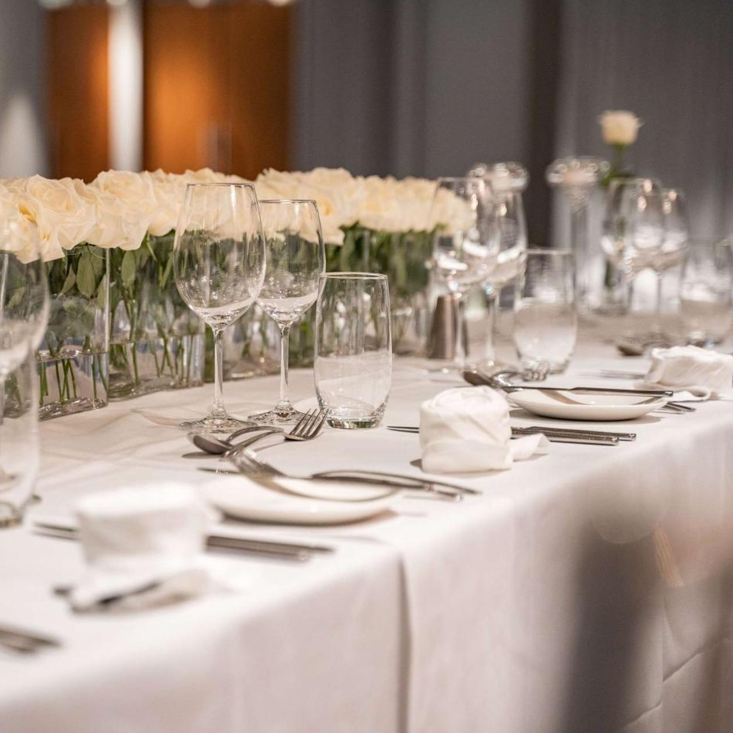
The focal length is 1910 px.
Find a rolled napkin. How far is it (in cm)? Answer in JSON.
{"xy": [140, 548], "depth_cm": 113.4}
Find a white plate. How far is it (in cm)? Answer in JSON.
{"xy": [293, 503], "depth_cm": 130.8}
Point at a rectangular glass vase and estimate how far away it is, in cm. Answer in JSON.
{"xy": [151, 324], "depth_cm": 193.5}
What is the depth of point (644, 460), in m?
1.58
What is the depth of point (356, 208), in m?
2.20
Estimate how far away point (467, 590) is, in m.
1.32
